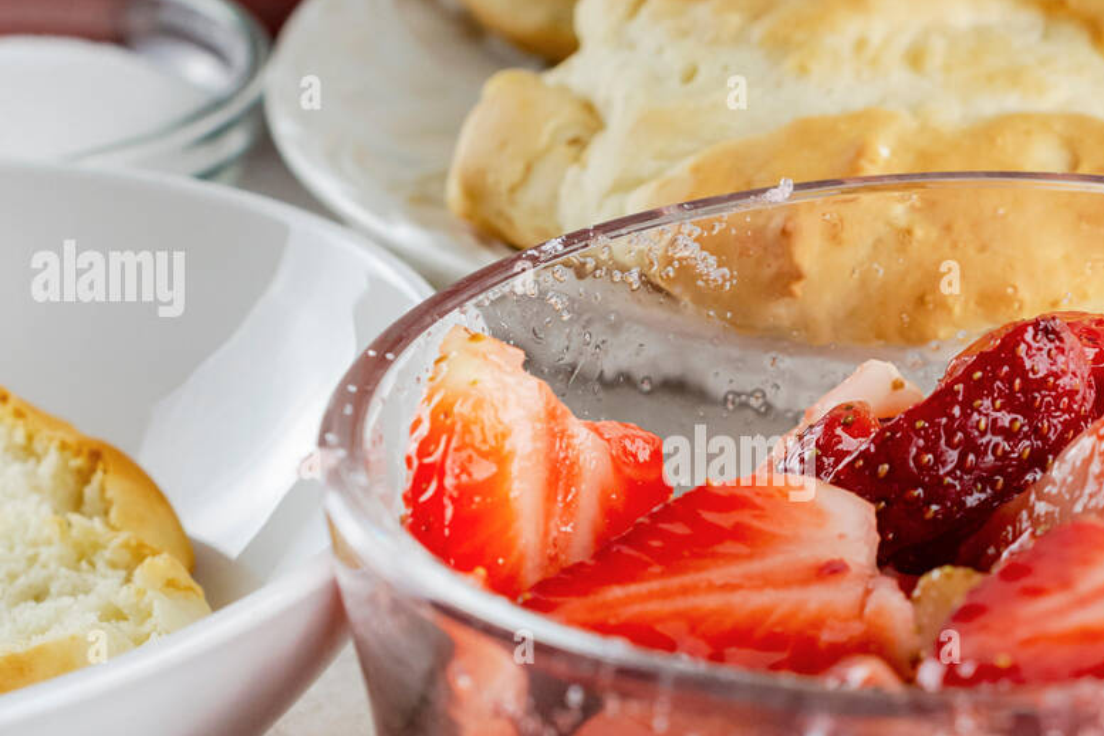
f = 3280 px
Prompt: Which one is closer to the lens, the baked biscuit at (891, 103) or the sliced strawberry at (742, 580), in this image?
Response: The sliced strawberry

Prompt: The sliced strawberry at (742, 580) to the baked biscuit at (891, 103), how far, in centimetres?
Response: 11.7 cm

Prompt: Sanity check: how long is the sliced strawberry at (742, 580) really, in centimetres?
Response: 2.9 cm

